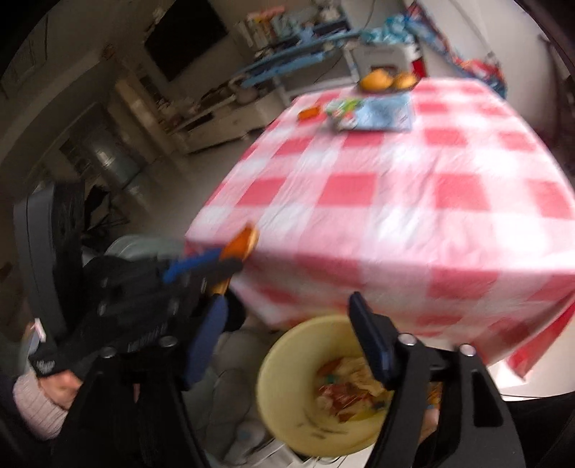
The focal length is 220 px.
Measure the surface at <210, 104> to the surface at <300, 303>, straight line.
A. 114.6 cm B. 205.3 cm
B
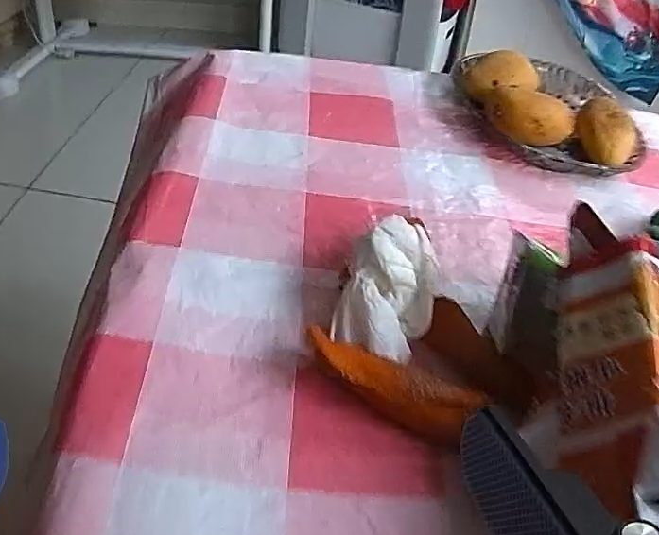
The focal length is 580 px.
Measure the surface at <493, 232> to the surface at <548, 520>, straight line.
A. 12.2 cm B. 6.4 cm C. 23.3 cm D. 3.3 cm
C
